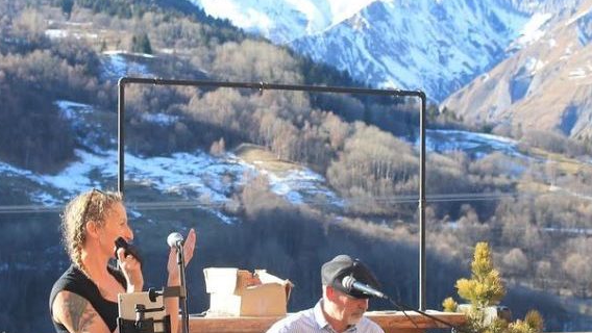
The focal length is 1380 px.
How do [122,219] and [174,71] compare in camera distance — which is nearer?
[122,219]

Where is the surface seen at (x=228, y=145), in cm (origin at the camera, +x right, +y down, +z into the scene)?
(-177, -56, 3647)

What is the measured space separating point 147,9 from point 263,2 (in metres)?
6.01

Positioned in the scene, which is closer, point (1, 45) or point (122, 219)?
point (122, 219)

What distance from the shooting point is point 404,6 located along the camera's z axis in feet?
158

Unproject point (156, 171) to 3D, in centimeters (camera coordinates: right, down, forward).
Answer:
(-366, 12, 3628)

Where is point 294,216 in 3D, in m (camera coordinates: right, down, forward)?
(-0.04, 1.32, 36.11)

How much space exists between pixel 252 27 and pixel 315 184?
37.0ft

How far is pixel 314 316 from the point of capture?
494cm

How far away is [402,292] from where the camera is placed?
1311 inches

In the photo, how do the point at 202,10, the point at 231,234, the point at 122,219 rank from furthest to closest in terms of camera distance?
the point at 202,10 > the point at 231,234 > the point at 122,219

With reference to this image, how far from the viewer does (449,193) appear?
127ft

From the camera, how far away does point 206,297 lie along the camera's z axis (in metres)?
27.9

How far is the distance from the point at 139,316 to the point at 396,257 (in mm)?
32003

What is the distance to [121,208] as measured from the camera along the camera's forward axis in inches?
153

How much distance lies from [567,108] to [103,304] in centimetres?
4236

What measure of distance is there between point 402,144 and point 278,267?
5.61 meters

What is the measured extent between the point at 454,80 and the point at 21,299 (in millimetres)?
20187

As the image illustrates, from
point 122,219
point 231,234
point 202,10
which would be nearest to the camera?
point 122,219

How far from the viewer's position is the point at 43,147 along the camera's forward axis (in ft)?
120

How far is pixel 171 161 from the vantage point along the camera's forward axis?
1457 inches

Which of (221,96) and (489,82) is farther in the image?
(489,82)

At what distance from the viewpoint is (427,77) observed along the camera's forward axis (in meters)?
47.4
